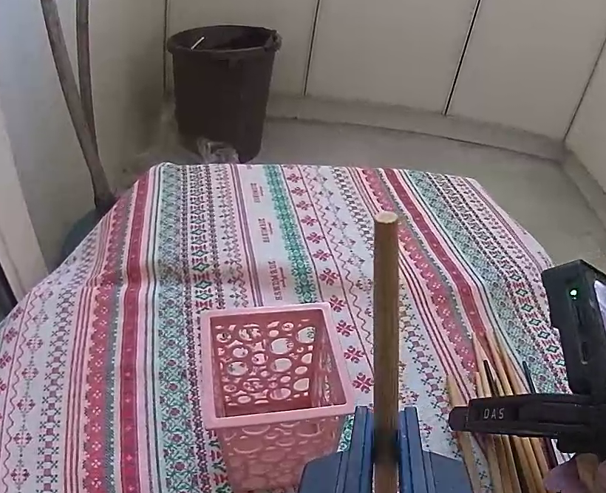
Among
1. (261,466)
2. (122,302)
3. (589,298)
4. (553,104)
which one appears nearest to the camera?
(589,298)

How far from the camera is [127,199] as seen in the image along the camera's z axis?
52.3cm

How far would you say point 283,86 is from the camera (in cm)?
120.5

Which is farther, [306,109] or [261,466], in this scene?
[306,109]

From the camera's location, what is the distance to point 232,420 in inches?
8.15

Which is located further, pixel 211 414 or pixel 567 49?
pixel 567 49

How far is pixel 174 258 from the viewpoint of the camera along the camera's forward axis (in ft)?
1.412

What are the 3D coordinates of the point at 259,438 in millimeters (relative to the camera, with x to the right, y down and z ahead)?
(-25, 98, 223)

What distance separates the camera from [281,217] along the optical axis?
0.487 metres

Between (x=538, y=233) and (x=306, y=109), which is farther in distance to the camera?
(x=306, y=109)

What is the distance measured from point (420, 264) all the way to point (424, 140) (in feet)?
3.018

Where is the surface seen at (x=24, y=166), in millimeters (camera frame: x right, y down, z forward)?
(-403, -126, 560)

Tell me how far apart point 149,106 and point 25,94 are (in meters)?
0.573

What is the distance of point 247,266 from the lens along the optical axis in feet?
1.392

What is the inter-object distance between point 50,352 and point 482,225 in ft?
1.571

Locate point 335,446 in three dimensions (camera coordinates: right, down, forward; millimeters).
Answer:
(16, 111, 239)

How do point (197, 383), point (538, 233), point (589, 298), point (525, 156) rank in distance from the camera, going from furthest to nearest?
1. point (525, 156)
2. point (538, 233)
3. point (197, 383)
4. point (589, 298)

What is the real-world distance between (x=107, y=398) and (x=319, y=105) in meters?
1.074

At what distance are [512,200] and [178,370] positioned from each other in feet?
3.269

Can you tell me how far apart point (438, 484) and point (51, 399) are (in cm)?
33.3

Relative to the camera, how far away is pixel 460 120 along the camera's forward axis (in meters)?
1.241

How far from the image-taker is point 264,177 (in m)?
0.547

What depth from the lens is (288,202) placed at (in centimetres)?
50.8
